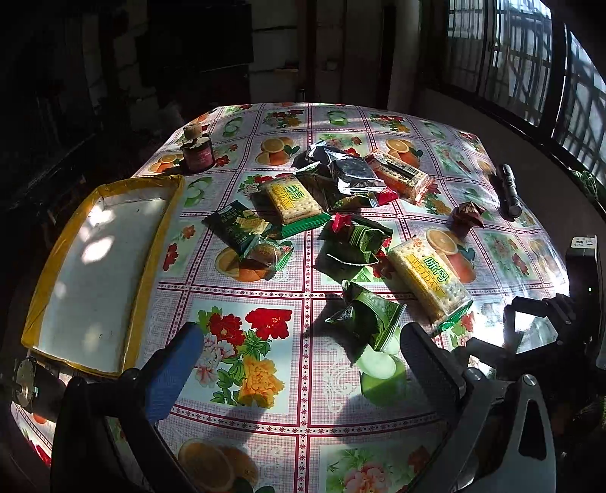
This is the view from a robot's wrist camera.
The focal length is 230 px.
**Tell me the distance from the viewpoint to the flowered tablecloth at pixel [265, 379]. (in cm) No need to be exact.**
16 centimetres.

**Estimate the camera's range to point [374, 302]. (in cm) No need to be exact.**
18 centimetres.

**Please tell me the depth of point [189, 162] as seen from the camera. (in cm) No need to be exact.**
37 centimetres.

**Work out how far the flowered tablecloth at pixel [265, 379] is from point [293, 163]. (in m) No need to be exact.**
0.35 metres.

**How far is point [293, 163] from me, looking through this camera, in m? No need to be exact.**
0.39 metres.

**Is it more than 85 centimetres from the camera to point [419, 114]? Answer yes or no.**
Yes.

